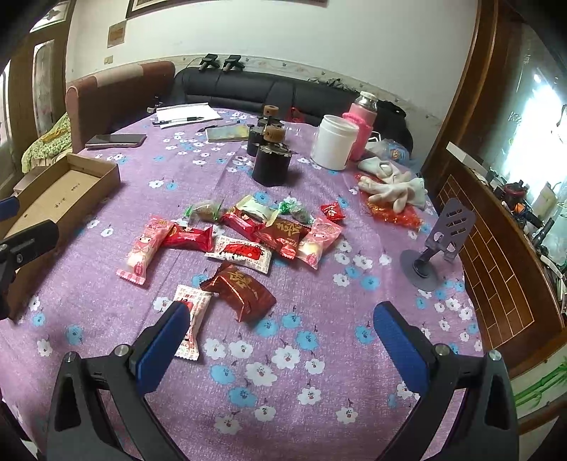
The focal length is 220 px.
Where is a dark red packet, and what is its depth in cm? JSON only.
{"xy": [251, 300], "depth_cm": 19.0}
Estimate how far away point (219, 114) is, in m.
0.596
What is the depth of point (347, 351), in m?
0.192
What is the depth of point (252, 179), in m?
0.358
